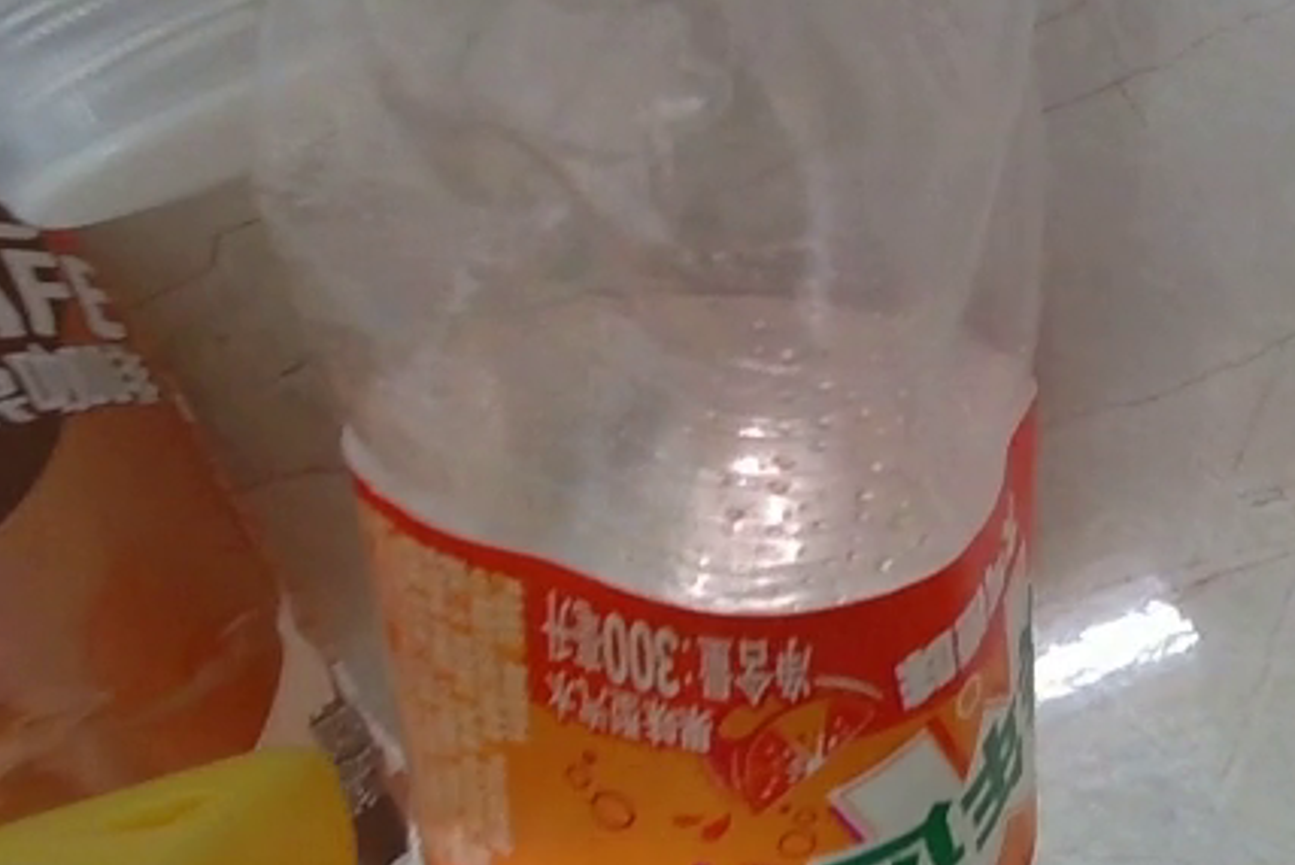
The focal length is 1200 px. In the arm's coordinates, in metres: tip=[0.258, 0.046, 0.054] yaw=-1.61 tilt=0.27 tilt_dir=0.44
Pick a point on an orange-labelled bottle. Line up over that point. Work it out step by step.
Orange-labelled bottle: at (708, 657)
Where the gripper would land: (848, 805)
Offset right in the image ≈ -0.009 m
Offset up in the image ≈ 0.018 m
Image right, in the arm's axes = (cos(yaw), sin(yaw)) = (cos(-1.61), sin(-1.61)) = (-0.039, -0.999)
Image up, in the arm's axes = (-sin(yaw), cos(yaw)) = (0.999, -0.039)
Move = offset right * image right + offset up * image up = -0.009 * (-0.039, -0.999) + 0.018 * (0.999, -0.039) = (0.018, 0.008) m
New position = tip + move = (0.258, 0.046) + (0.018, 0.008) = (0.276, 0.054) m
Distance to move = sqrt(0.018^2 + 0.008^2) = 0.01970 m
Lined up before the move (within 0.02 m)? 0.01970 < 0.02, so yes
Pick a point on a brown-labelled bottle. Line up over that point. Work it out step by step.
Brown-labelled bottle: at (22, 505)
Where the gripper would land: (848, 805)
Offset right in the image ≈ -0.071 m
Offset up in the image ≈ 0.021 m
Image right, in the arm's axes = (cos(yaw), sin(yaw)) = (cos(-1.61), sin(-1.61)) = (-0.039, -0.999)
Image up, in the arm's axes = (-sin(yaw), cos(yaw)) = (0.999, -0.039)
Move = offset right * image right + offset up * image up = -0.071 * (-0.039, -0.999) + 0.021 * (0.999, -0.039) = (0.024, 0.070) m
New position = tip + move = (0.258, 0.046) + (0.024, 0.070) = (0.282, 0.116) m
Distance to move = sqrt(0.024^2 + 0.070^2) = 0.074 m
Lined up before the move (within 0.02 m)? 0.074 >= 0.02, so no
